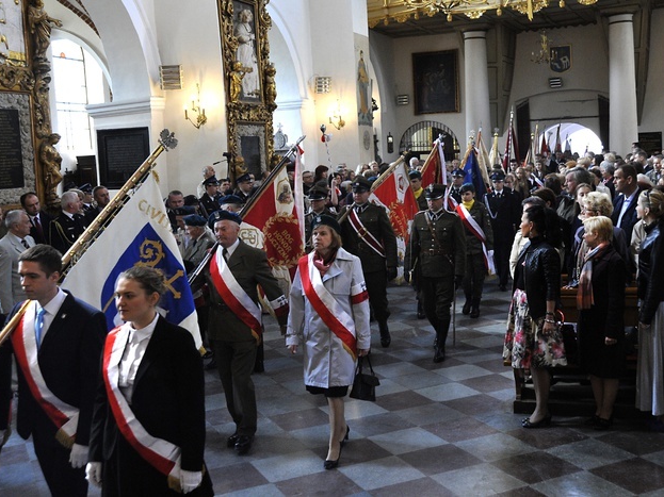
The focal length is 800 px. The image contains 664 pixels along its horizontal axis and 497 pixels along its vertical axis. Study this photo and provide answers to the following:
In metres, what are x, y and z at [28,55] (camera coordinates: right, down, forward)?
(-3.65, -2.32, 9.52)

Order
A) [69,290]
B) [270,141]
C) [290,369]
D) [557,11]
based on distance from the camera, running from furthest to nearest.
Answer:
[557,11] > [270,141] > [290,369] > [69,290]

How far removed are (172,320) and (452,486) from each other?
6.87ft

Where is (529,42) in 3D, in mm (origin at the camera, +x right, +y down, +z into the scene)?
(6987, -7333, 28649)

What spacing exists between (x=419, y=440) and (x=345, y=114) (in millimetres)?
13281

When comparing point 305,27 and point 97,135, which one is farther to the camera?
point 305,27

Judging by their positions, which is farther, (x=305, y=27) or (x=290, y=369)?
(x=305, y=27)

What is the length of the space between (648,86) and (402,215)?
19.3 meters

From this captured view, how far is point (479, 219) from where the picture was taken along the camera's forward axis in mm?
10748

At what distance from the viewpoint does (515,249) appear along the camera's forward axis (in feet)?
23.4

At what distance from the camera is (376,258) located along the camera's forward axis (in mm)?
8838

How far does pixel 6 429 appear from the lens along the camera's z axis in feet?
13.1

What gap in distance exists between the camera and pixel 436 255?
8.46 meters

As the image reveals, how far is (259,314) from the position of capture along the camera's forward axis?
5960mm

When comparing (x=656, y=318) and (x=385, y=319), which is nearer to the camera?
(x=656, y=318)

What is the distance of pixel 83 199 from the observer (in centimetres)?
1035

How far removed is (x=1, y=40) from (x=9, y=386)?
6.23 meters

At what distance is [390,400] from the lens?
6.95 m

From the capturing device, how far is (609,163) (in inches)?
497

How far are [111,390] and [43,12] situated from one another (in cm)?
743

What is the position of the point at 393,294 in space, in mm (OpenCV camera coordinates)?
(959, 712, 12486)

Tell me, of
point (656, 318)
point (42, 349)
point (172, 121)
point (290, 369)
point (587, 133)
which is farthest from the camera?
point (587, 133)

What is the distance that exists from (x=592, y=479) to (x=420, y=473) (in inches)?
42.6
